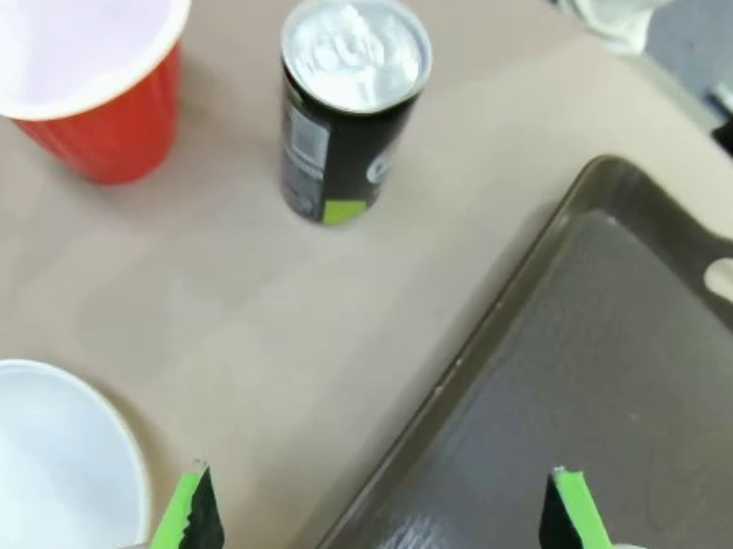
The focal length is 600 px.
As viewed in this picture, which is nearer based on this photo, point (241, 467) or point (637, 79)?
point (241, 467)

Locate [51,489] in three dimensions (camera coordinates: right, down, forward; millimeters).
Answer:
(-154, 102, 248)

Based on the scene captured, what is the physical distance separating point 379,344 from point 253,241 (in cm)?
8.1

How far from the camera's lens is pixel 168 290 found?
28.1cm

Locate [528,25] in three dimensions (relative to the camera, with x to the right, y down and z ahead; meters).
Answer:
(0.103, -0.161, 0.350)

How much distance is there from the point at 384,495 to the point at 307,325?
9.0cm

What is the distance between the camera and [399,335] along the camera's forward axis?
291 mm

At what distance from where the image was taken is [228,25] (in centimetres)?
32.1

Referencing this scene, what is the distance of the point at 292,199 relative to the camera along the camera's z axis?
0.936 ft

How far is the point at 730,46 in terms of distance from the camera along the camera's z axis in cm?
153.2

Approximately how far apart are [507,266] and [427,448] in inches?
4.08

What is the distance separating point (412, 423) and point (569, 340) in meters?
0.10

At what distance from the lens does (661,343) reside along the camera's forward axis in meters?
0.31

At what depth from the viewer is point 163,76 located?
21.3 cm

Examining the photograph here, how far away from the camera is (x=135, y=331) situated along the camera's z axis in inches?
10.77

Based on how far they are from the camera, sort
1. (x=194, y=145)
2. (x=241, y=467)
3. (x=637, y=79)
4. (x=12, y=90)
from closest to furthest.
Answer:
1. (x=12, y=90)
2. (x=241, y=467)
3. (x=194, y=145)
4. (x=637, y=79)

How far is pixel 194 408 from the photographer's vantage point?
269 millimetres

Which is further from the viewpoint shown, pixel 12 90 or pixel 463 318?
pixel 463 318

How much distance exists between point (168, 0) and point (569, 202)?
21.1cm

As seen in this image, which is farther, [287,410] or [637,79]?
[637,79]

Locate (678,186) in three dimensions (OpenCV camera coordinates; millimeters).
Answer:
(195, -58, 337)

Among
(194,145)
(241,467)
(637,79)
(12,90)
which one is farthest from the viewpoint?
(637,79)

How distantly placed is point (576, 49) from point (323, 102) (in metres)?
0.23
